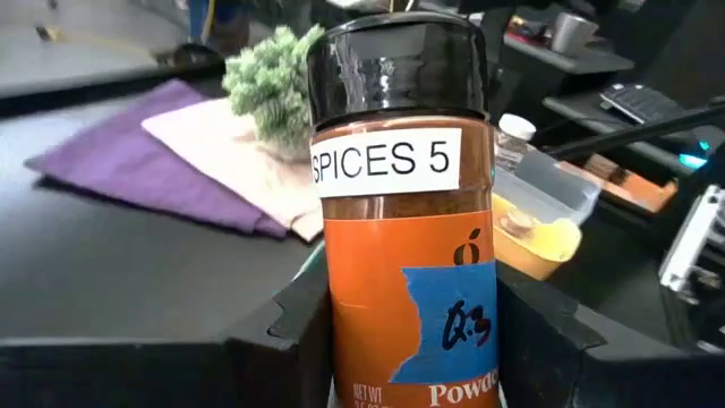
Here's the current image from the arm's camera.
Query: How far into the scene is point (528, 168), counting from the camera? (in cm) Just the number.
Result: 51.9
Query: how far away is the spice jar at (402, 215) from the camera in this shot
(in cm) Just the number.
Result: 7.1
Query: how far behind point (437, 113), depth-wise, is point (229, 26)? (in cm) Just the number.
Result: 271.1
